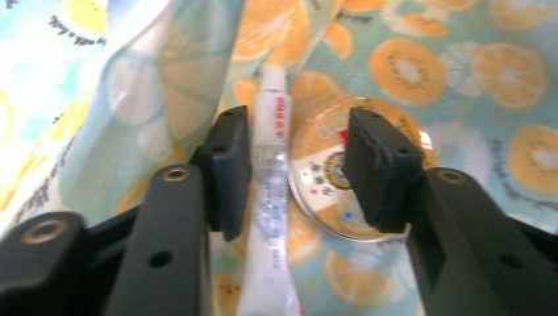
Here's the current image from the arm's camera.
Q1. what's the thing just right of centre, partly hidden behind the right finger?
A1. It's a flat, shiny round disc with some printing on it.

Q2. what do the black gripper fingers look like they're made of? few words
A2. black plastic

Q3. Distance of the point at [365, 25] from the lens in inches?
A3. 7.3 in

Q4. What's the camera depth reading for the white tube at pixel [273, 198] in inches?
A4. 5.1 in

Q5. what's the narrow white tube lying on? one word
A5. cloth

